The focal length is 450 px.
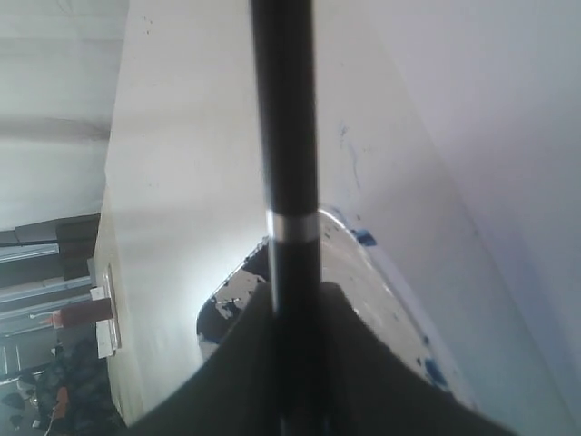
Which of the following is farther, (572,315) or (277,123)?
(572,315)

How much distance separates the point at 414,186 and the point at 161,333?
584 millimetres

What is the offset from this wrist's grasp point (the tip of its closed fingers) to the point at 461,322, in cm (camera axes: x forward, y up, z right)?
(1.3, -0.3, 4.9)

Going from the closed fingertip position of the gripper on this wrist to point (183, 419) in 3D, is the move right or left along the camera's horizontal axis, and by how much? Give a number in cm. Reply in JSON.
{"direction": "left", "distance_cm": 1.7}

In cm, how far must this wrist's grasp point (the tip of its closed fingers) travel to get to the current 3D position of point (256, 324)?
2.8

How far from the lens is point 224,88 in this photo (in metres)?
0.287

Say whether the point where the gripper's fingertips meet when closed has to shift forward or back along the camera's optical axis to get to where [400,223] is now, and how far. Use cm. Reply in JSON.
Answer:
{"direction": "forward", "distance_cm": 3.1}

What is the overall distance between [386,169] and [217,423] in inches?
4.32

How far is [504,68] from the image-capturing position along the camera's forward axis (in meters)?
0.110

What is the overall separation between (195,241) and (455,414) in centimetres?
35.8

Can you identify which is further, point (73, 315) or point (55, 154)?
point (73, 315)

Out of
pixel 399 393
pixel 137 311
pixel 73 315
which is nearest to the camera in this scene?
pixel 399 393

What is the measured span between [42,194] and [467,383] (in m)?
1.762

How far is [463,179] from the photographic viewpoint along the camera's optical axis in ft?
0.411

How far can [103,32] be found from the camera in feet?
2.486

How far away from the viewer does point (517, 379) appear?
11.8cm

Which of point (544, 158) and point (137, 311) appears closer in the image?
point (544, 158)

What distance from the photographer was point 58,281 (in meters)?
3.877

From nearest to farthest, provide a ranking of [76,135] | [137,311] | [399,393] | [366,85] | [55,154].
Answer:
[399,393], [366,85], [137,311], [76,135], [55,154]

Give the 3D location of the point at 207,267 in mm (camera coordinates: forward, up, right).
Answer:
(377, -58, -69)

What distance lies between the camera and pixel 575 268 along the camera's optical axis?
101 millimetres

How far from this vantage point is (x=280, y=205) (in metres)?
0.085

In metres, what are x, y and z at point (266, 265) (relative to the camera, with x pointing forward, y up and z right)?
(0.224, -0.033, -0.012)

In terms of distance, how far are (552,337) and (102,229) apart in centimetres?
170.7

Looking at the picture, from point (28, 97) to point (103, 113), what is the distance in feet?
0.568

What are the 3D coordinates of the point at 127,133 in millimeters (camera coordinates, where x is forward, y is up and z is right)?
(690, 100, -248)

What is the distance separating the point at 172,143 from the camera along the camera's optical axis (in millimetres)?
432
